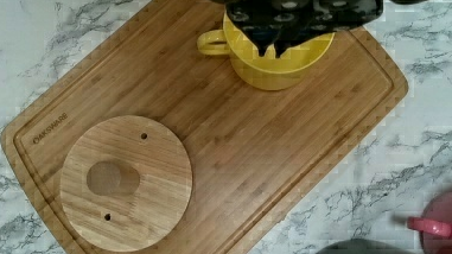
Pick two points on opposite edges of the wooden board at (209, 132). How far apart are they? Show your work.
Physical span ≈ 29.4 cm
Endpoints: (120, 29), (283, 217)
Span in the image = √((283 - 120)² + (217 - 29)²) = 249 px
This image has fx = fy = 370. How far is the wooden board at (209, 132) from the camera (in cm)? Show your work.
Depth = focal length × physical span / span in the image = 370 × 29.4 / 249 = 43.7 cm
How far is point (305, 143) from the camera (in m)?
0.407
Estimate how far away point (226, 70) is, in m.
0.430
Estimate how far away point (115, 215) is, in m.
0.377
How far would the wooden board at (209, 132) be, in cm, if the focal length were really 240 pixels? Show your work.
Depth = focal length × physical span / span in the image = 240 × 29.4 / 249 = 28.3 cm
